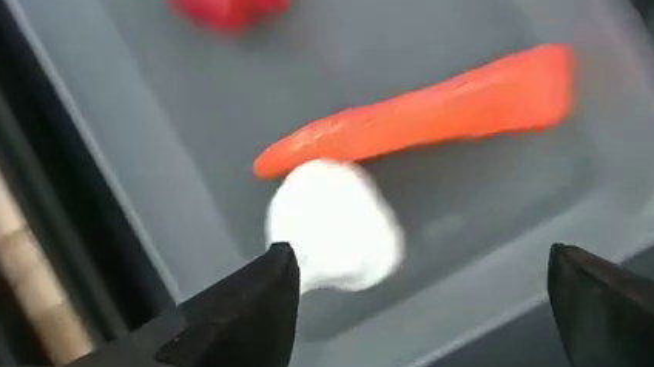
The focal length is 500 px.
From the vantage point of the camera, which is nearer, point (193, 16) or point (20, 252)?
point (193, 16)

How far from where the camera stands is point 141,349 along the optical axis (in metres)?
0.065

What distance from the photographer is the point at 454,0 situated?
0.760 ft

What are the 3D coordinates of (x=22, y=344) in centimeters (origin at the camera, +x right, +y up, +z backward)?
(-15.1, -8.1, -26.7)

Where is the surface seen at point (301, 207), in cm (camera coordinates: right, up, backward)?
(-1.0, -1.0, -20.7)

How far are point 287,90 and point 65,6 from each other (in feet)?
0.334

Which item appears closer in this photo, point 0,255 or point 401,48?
point 401,48

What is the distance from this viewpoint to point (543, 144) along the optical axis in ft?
0.751

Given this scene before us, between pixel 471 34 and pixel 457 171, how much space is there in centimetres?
6.6

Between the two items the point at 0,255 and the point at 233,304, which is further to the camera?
the point at 0,255

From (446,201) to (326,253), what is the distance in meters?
0.071

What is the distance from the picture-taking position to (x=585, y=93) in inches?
8.29

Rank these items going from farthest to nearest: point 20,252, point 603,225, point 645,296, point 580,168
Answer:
point 20,252
point 580,168
point 603,225
point 645,296

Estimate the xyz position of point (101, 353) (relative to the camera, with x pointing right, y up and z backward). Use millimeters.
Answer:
(-28, -21, -65)

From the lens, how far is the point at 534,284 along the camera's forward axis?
0.185m

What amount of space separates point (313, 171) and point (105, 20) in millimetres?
134

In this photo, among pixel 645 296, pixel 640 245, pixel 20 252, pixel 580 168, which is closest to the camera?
pixel 645 296

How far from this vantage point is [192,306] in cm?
7.8

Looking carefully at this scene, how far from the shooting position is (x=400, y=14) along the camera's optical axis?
0.236 meters

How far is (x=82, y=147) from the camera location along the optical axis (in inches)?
10.49

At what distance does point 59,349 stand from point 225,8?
194mm

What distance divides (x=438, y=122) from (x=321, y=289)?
10.0 cm

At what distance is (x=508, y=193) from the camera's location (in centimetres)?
23.3
